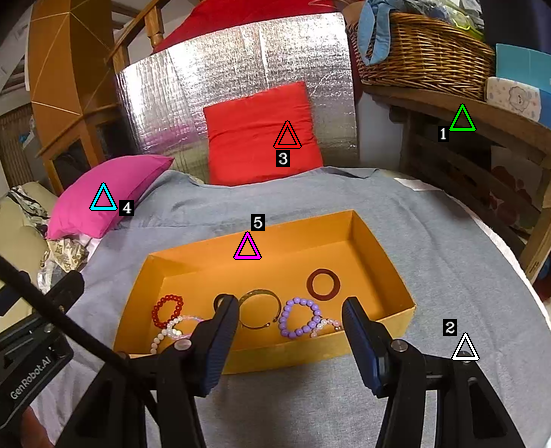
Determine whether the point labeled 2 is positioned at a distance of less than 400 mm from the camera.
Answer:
yes
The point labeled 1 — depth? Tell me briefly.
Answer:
Close to 330 mm.
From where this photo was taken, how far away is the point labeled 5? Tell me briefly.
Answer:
374 mm, roughly.
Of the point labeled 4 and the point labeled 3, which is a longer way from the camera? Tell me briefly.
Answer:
The point labeled 3 is deeper.
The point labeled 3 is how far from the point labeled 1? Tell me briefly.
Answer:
Just about 567 mm.
